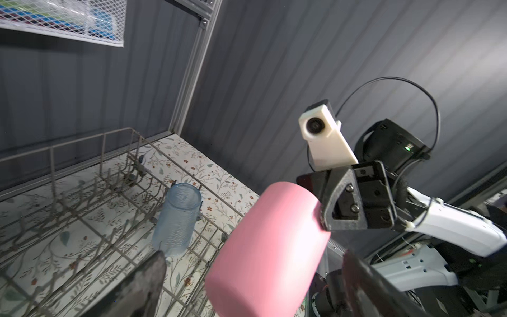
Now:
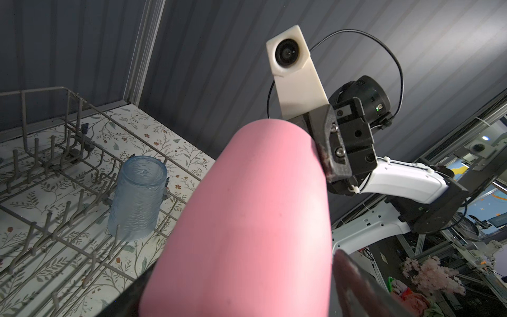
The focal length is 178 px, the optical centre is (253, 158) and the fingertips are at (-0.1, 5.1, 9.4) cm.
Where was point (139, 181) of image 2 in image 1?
[179, 205]
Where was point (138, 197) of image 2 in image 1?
[178, 219]
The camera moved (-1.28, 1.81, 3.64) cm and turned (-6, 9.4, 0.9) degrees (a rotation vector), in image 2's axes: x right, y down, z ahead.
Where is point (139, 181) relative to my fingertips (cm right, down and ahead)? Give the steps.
Match in image 1: (179, 205)
Lens distortion: small
Corrected for the turn = (179, 205) rotated by (6, -9.4, -0.9) degrees = (145, 190)
Disparity in y = 190 - 181 = 9 px, too small to triangulate
Depth ≈ 27.4 cm
Right of the camera ≈ -17.6 cm
Down from the camera ≈ 3.3 cm
From the fingertips = (right, down, depth) - fingertips = (-17.6, 3.3, 27.4) - (-0.1, 5.1, 9.4) = (-17.5, -1.8, 18.0) cm
Between the fingers? no
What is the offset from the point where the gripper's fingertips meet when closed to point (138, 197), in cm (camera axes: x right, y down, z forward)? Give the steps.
Match in image 1: (178, 219)
Lens distortion: small
Corrected for the turn = (178, 219) rotated by (6, -9.4, -0.9) degrees = (145, 205)
Disparity in y = 205 - 197 = 8 px, too small to triangulate
Depth ≈ 28.3 cm
Right of the camera ≈ -18.3 cm
Down from the camera ≈ 5.8 cm
From the fingertips = (right, down, depth) - fingertips = (-18.3, 5.8, 28.3) - (-0.1, 5.1, 9.4) = (-18.2, 0.7, 18.9) cm
Between the fingers? no
